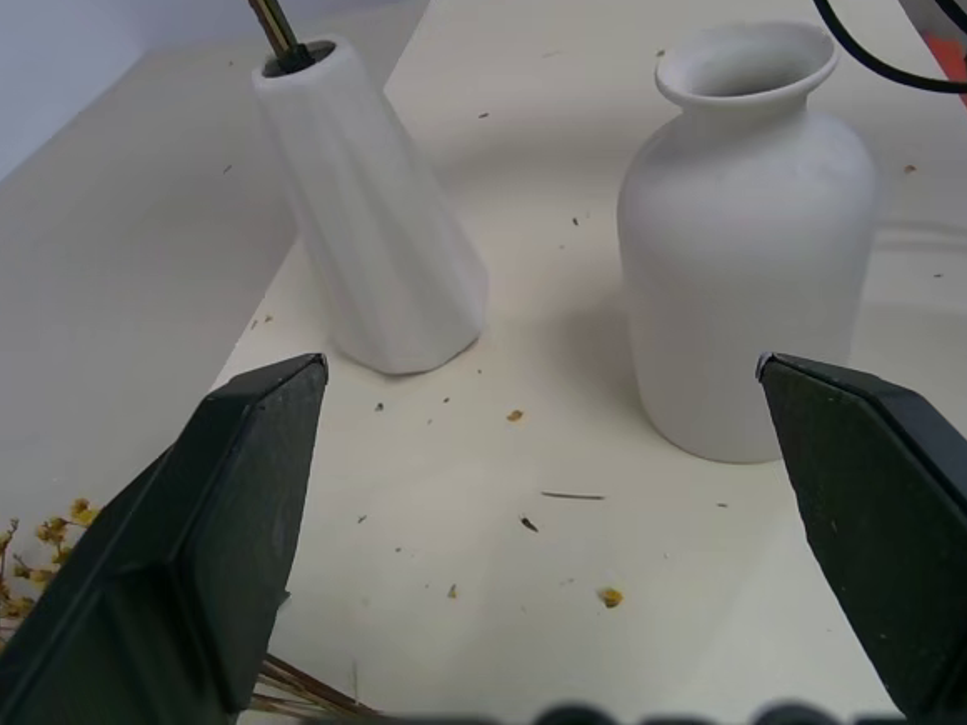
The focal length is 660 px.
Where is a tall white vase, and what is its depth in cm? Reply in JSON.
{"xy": [399, 267], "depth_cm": 28.1}
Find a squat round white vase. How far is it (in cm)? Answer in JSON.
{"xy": [747, 200], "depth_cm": 17.6}
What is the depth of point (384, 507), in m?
0.26
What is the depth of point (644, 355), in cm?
23.2
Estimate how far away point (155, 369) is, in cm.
35.8
